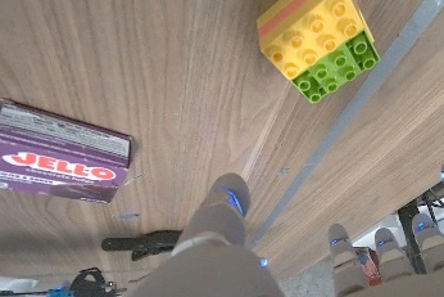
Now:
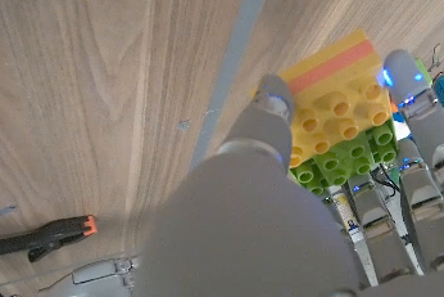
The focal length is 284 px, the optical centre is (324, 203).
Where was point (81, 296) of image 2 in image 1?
out of view
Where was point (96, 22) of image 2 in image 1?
[246, 90]
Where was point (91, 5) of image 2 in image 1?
[247, 78]
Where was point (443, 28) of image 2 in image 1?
out of view
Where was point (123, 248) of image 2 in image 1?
hidden
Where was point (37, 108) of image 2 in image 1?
[182, 146]
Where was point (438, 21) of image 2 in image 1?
out of view
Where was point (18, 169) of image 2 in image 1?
[152, 187]
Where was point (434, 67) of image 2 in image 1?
out of view
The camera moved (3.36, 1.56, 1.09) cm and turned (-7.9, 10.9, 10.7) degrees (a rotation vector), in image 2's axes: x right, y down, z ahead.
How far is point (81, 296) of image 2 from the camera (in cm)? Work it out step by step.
Same point in image 1: out of view, so can't triangulate
Depth ≈ 39.1 cm
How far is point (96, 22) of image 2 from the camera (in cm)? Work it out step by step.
Same point in image 1: (246, 90)
Lens distortion: small, but non-square pixels can throw off triangulation
Depth ≈ 20.7 cm
